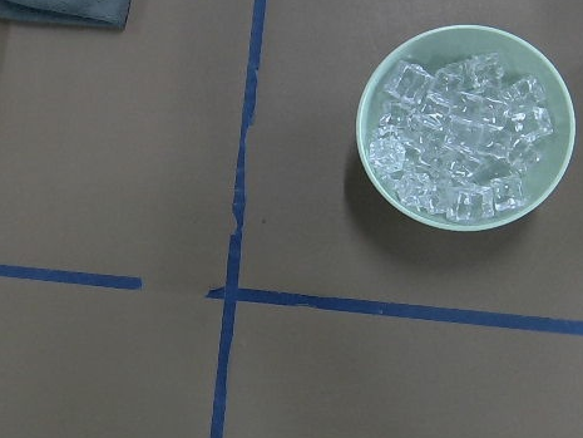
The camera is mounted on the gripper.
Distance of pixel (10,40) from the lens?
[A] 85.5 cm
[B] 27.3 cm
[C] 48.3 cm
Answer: C
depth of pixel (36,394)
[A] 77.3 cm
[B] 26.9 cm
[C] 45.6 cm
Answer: C
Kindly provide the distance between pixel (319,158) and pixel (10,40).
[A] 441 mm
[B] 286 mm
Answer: B
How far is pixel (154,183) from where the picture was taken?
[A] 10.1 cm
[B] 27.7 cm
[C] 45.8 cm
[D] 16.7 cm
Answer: C
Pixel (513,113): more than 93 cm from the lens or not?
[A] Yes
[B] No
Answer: B
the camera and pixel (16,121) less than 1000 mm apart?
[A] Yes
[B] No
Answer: A
